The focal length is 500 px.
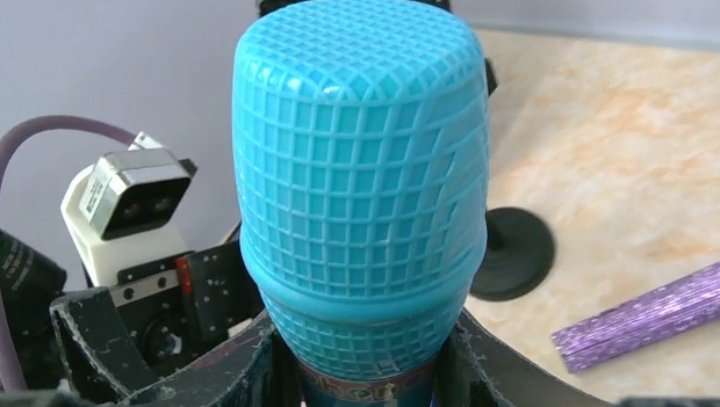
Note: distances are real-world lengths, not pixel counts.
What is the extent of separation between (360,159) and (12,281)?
27.4 centimetres

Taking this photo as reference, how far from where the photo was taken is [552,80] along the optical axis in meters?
0.650

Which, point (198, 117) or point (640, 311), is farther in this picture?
point (198, 117)

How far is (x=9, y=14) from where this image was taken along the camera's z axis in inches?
23.56

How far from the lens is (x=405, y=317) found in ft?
0.290

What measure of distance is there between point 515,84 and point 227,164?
0.455 meters

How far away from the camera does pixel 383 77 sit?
0.226ft

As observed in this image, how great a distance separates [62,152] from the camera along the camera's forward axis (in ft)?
2.200

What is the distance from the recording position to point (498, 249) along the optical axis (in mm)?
507

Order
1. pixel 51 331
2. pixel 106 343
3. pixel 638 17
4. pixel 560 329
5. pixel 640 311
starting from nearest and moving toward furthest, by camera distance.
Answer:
pixel 106 343
pixel 51 331
pixel 640 311
pixel 560 329
pixel 638 17

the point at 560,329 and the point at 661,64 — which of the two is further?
the point at 661,64

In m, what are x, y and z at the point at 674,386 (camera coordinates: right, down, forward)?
(0.246, 0.143, 0.370)

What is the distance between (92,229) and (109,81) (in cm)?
49.7

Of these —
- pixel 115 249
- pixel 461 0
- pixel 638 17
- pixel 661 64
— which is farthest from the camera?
pixel 461 0

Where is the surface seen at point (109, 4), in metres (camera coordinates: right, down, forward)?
(-0.313, -0.250, 0.655)

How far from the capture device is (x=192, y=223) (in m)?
0.810

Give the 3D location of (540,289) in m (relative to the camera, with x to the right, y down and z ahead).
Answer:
(0.177, 0.084, 0.478)

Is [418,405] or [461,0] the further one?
[461,0]

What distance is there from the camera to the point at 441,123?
74 mm

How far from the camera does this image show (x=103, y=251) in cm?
25.8

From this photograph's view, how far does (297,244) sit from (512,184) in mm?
530

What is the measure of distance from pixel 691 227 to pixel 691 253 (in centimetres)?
2.7
